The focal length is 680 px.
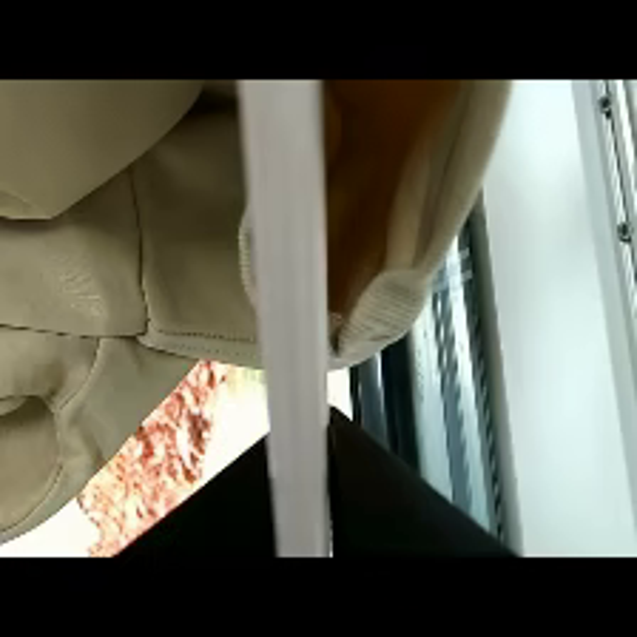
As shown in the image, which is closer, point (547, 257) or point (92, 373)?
point (92, 373)

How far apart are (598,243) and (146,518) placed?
250 mm

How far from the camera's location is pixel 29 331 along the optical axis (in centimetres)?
23.2

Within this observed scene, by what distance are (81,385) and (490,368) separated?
183 millimetres

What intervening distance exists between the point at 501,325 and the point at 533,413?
0.043 metres

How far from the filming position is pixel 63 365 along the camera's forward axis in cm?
23.8

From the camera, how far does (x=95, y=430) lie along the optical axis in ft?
0.807

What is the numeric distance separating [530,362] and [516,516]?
7.1 cm

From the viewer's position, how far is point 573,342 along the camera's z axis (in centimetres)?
32.7

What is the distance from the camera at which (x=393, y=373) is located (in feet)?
1.012

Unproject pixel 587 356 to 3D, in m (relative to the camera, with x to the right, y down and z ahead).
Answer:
(0.139, 0.013, 0.328)

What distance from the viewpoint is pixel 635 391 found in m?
0.331

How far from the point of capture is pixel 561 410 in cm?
32.1

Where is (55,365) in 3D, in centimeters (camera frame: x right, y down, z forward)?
(-8.4, 1.3, 23.6)

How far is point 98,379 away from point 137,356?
0.016 metres

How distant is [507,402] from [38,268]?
211mm

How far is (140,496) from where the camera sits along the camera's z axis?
0.892 feet

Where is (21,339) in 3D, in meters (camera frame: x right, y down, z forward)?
(-0.093, 0.004, 0.231)

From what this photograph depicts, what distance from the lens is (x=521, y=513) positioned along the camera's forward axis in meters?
0.310

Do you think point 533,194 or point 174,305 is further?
point 533,194

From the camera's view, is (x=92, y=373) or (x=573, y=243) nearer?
(x=92, y=373)
